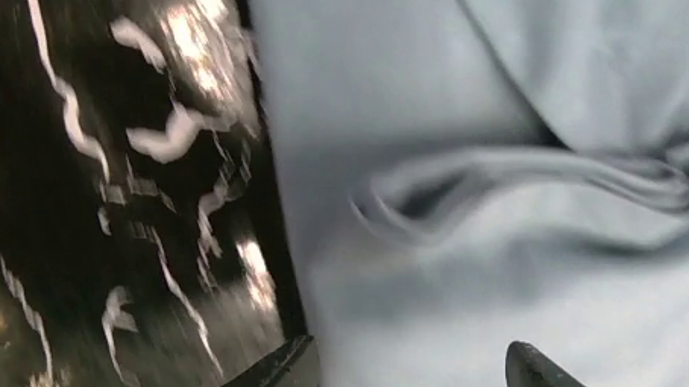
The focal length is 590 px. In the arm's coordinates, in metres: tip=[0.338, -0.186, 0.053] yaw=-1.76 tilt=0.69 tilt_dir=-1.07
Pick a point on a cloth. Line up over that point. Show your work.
Cloth: at (550, 122)
Going straight down, the gripper lands at: (358, 309)
Gap right in the picture ~ 0.066 m
Gap up in the picture ~ 0.048 m
Picture right, in the arm's axes = (cos(yaw), sin(yaw)) = (cos(-1.76), sin(-1.76)) = (-0.188, -0.982)
Picture up, in the arm's axes = (-sin(yaw), cos(yaw)) = (0.982, -0.188)
Move = gap right * picture right + gap up * picture up = 0.066 * (-0.188, -0.982) + 0.048 * (0.982, -0.188) = (0.035, -0.074) m
Target = tip + move = (0.338, -0.186) + (0.035, -0.074) = (0.373, -0.260) m
Distance to move = sqrt(0.035**2 + (-0.074)**2) = 0.082 m
Lined up to begin with (within 0.02 m)? 0.082 >= 0.02, so no
